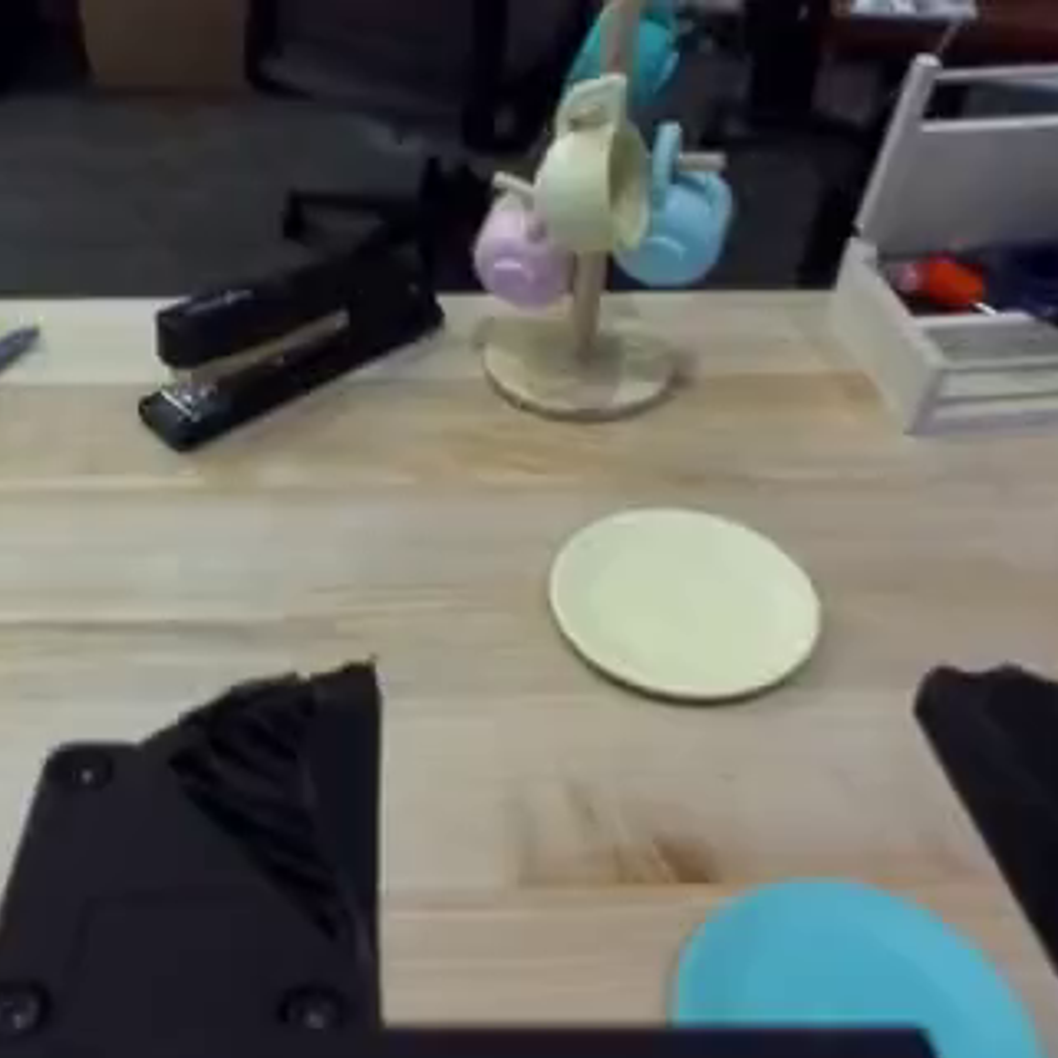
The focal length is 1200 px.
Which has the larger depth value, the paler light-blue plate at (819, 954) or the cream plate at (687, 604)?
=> the cream plate
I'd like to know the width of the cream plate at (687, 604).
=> 11.4 centimetres
